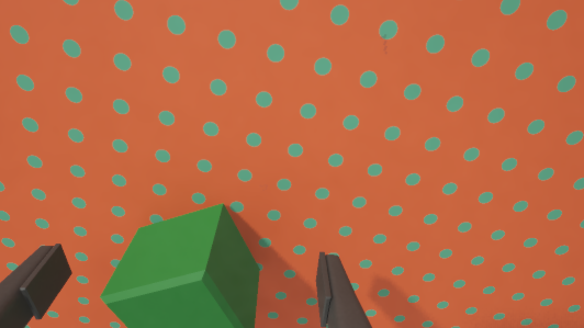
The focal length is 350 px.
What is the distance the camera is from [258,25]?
82 millimetres

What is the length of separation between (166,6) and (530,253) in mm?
134

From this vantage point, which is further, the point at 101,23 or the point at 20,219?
the point at 20,219

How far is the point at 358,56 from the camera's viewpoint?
85 millimetres

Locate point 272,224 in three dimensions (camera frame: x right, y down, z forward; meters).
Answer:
(-0.006, 0.020, 0.111)

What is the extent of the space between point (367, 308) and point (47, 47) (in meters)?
0.13

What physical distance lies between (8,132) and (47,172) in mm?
15

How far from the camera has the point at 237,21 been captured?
0.08 metres

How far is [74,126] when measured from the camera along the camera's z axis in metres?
0.09

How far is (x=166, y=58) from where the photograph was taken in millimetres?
85

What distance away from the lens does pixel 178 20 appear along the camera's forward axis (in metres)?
0.08

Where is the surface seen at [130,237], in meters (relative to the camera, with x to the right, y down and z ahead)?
(-0.054, 0.025, 0.113)

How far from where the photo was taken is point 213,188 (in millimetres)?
104

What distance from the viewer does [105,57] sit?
3.33 inches

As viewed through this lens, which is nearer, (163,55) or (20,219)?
(163,55)

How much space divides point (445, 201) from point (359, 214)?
0.03 metres
